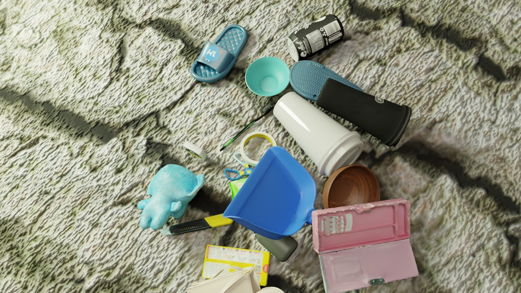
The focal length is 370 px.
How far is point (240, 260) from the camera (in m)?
0.859
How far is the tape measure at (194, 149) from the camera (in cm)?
96.0
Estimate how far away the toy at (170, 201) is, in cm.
90.3
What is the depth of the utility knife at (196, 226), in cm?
91.6
